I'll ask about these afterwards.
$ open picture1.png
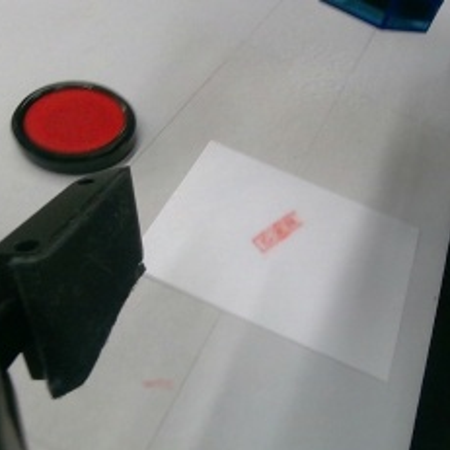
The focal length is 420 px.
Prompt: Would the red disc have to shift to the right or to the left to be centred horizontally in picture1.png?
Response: Right.

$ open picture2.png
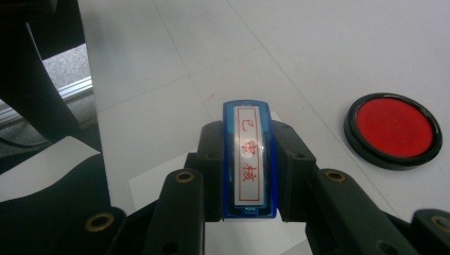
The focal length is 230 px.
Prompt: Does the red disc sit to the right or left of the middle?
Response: Right.

